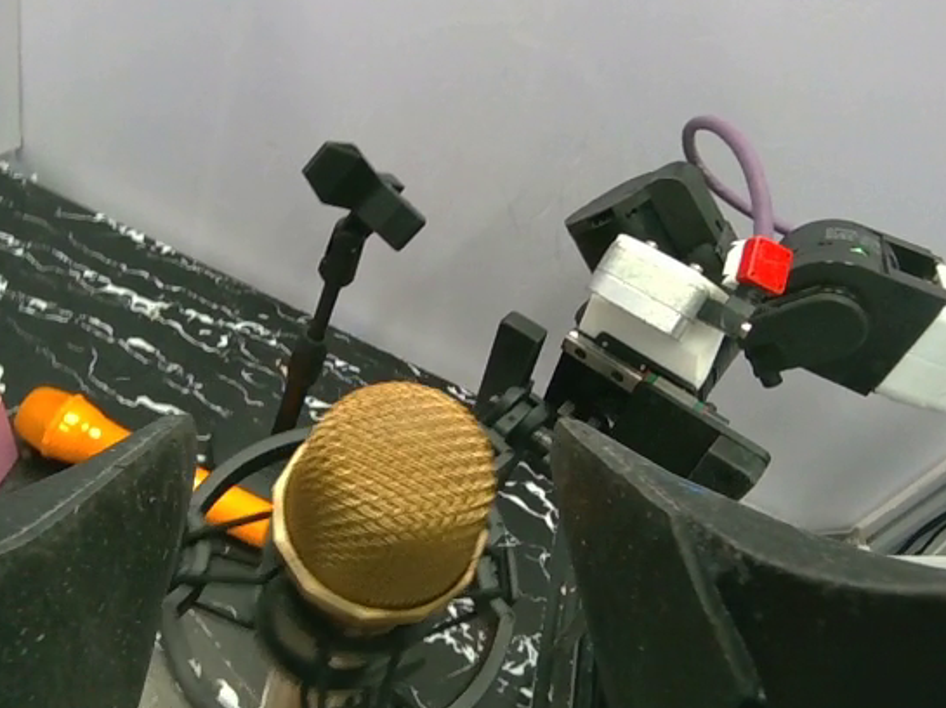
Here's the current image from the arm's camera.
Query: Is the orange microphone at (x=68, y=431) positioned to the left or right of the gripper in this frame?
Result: left
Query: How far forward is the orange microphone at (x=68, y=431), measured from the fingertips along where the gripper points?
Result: 18.6 cm
